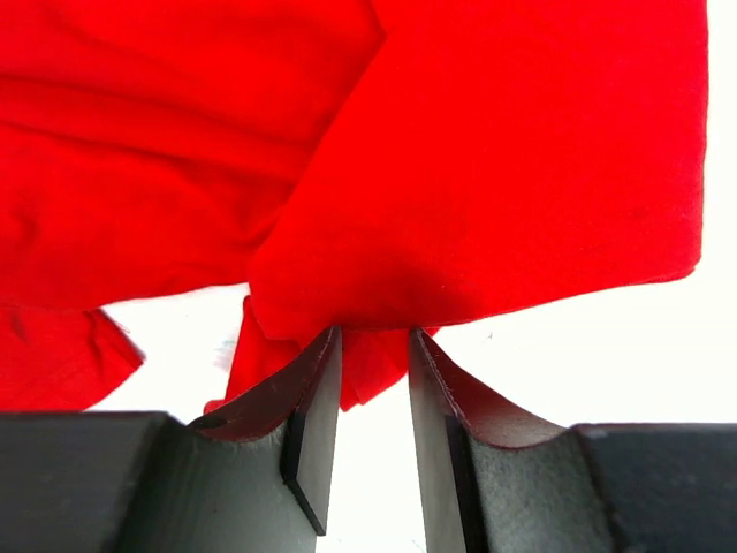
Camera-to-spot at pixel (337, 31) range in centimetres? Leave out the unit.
13.8

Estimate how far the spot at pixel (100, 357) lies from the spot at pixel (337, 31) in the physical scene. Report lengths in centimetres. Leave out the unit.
16.0

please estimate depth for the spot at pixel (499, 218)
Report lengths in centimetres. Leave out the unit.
13.1

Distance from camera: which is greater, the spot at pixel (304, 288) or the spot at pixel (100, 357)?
spot at pixel (100, 357)

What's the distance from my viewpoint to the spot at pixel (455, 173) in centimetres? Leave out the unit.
12.9

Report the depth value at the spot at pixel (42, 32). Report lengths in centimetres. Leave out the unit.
14.0

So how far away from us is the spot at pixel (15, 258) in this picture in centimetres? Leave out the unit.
16.4

